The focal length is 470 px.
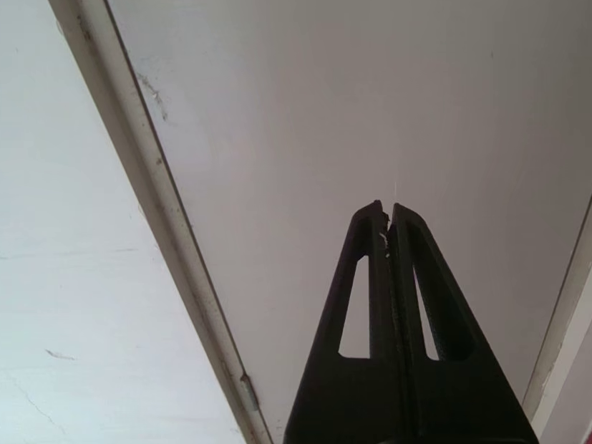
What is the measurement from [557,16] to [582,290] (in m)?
0.401

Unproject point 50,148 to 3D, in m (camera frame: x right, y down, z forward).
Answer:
(-0.278, -0.083, 0.563)

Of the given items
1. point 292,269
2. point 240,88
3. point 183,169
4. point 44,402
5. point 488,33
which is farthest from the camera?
point 44,402

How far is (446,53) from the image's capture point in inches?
18.72

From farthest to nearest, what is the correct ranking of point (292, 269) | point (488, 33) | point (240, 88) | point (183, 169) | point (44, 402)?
point (44, 402) > point (292, 269) > point (183, 169) > point (240, 88) > point (488, 33)

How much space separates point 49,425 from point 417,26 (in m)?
0.991

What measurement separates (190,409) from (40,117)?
585 mm

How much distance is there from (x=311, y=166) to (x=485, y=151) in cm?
21.0

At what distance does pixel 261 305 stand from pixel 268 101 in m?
0.335

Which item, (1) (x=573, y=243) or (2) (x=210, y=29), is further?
(1) (x=573, y=243)

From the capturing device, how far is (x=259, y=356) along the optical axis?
81.4 cm

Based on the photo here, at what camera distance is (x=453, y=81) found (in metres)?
0.492

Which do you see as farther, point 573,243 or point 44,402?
point 44,402

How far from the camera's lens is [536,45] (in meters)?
0.460

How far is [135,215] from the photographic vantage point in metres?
0.609

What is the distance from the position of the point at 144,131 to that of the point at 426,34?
339mm

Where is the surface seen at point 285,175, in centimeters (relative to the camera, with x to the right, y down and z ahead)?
(-1.1, -5.7, 58.7)

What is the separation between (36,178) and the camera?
590 mm

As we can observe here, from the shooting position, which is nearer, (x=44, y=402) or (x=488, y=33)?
(x=488, y=33)

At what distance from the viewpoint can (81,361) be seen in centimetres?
81.6

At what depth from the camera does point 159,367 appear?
80.8cm

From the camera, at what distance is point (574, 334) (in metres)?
0.684

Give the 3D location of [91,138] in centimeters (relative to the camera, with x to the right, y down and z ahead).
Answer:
(-22.7, -9.3, 55.0)
